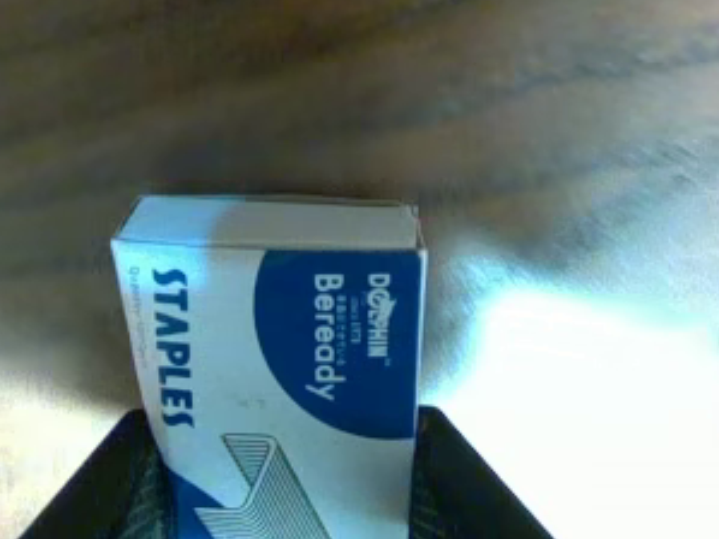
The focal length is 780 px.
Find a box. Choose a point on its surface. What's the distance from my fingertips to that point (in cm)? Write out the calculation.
Where the fingertips would meet: at (274, 471), depth ≈ 9.5 cm
Box: at (270, 285), depth ≈ 7.4 cm
Ahead = object depth - fingertip depth = 7.4 - 9.5 = -2.1 cm
Right of the fingertips ≈ 0.0 cm
Down from the fingertips ≈ -2.5 cm
Straight-line distance = √(ahead² + right² + down²) = √((-2.1)² + 0.0² + (-2.5)²) = 3.3 cm
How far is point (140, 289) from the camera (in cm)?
7.5
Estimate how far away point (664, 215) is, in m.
0.089
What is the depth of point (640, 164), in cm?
8.7
